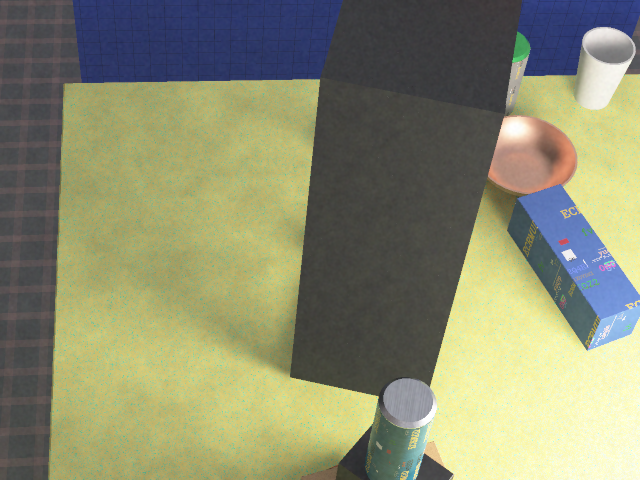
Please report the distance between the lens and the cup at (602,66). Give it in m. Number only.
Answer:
1.77
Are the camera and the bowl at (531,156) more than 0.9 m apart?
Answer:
yes
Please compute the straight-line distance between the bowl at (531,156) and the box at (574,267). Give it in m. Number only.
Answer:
0.25
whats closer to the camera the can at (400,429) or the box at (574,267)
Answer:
can
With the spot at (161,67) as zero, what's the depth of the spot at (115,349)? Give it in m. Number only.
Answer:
-0.74
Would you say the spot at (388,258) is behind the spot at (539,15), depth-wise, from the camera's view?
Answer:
no
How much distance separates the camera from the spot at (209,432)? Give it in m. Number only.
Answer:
1.49
